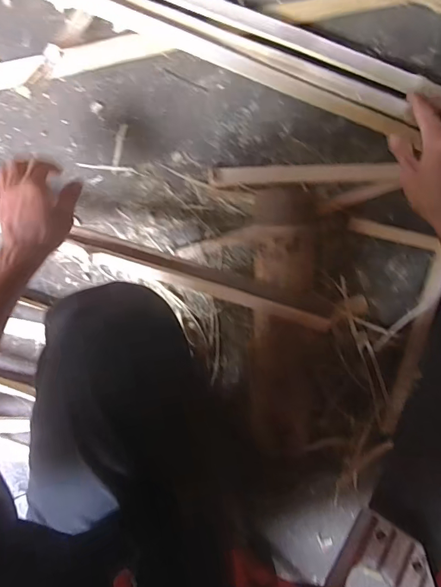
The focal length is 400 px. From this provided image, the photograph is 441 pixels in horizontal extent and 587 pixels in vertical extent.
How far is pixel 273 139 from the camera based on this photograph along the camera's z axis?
544 millimetres

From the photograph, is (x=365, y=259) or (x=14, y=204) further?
(x=365, y=259)

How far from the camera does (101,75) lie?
0.534m

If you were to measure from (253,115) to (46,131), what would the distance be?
11.01 inches

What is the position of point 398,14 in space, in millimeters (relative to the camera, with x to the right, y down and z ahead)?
(235, -369, 529)

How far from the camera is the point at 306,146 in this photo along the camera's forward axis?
549mm

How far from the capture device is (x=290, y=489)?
0.591 meters

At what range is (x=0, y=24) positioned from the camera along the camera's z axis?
523mm

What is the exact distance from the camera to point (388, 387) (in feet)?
1.889

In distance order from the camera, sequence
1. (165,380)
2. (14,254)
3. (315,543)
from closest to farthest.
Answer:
(165,380), (14,254), (315,543)

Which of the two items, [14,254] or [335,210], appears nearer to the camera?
[14,254]

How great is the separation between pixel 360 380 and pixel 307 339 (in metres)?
0.118

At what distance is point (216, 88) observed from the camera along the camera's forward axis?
536mm

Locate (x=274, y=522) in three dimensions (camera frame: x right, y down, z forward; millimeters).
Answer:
(81, 343, 600)

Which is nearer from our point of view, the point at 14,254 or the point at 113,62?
the point at 14,254

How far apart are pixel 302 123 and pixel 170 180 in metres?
0.194

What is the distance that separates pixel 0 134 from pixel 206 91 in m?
0.284

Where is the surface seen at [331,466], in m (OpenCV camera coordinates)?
(0.162, 0.254, 0.589)

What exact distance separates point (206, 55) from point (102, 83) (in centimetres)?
14.2

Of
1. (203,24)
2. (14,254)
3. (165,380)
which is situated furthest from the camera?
(203,24)

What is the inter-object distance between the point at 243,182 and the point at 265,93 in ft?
0.391

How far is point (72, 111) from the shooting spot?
53.9 cm

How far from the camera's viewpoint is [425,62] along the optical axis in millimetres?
531
